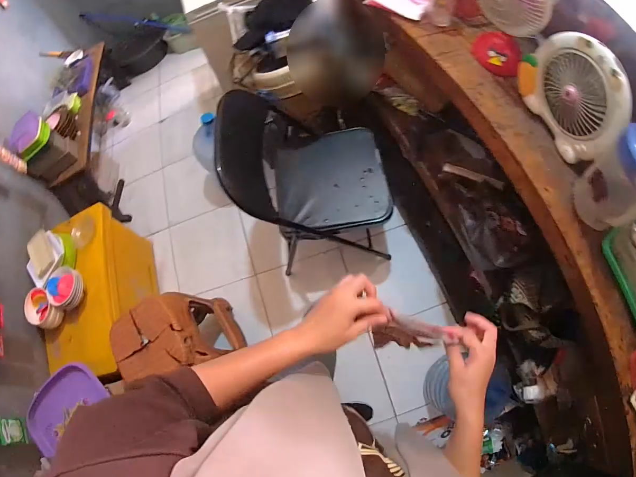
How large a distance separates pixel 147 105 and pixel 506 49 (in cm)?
227.1

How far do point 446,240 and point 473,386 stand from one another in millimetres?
1132

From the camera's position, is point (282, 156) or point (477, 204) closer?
point (477, 204)

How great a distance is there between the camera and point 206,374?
1.192ft

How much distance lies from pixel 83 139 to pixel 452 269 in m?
2.010

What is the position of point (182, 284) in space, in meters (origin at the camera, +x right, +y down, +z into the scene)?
(-0.688, 0.232, 1.547)

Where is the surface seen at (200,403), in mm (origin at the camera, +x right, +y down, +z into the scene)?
(-139, 195, 333)

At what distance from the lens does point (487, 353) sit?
0.367 meters

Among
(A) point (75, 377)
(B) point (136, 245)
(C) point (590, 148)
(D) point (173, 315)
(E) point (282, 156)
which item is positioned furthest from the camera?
(B) point (136, 245)

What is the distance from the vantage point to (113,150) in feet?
6.437

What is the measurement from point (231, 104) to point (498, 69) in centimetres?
72.5

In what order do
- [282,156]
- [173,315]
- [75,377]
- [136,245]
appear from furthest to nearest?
[136,245], [282,156], [173,315], [75,377]

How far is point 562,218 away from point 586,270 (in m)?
0.119

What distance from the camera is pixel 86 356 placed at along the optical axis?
944 mm

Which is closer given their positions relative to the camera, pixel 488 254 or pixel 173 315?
pixel 488 254

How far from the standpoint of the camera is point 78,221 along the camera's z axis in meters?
1.169

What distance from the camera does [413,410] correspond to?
1252 millimetres

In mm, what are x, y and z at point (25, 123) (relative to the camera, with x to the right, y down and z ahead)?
(-1494, -618, 1082)

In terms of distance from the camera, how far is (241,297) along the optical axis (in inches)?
58.84

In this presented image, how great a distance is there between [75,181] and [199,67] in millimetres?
1218

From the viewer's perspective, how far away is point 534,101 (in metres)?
0.585

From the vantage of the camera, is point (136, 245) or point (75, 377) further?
point (136, 245)

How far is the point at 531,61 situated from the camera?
55.7cm
